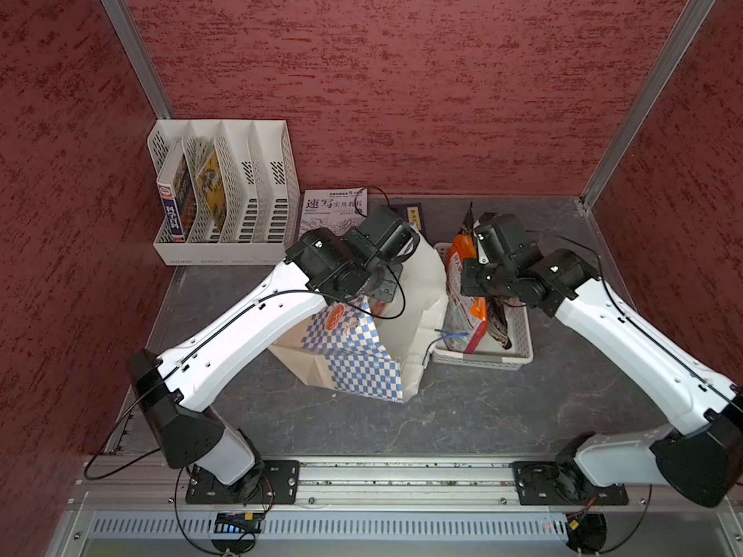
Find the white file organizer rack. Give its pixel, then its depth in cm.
(208, 171), 99.8 cm
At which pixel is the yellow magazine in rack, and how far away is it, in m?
(209, 179), 1.009 m
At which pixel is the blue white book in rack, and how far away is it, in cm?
(175, 181), 93.7 cm
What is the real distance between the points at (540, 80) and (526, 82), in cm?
3.3
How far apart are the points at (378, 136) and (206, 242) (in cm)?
55.7
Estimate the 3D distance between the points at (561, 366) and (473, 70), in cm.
71.1
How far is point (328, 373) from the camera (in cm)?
80.0
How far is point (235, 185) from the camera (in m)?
1.116
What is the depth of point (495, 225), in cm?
58.1
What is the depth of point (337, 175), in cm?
121.3
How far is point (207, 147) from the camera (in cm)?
102.2
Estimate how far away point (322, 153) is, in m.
1.151
